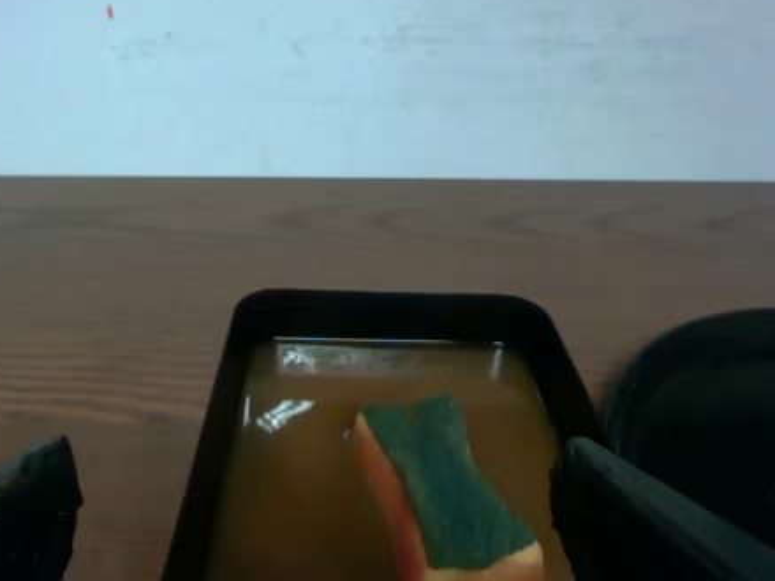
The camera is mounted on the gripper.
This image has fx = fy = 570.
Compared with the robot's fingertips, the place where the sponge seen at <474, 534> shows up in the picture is lower.
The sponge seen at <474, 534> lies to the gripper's right.
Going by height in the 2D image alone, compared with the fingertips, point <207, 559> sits lower.
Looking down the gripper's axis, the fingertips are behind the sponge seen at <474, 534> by 3.4 in.
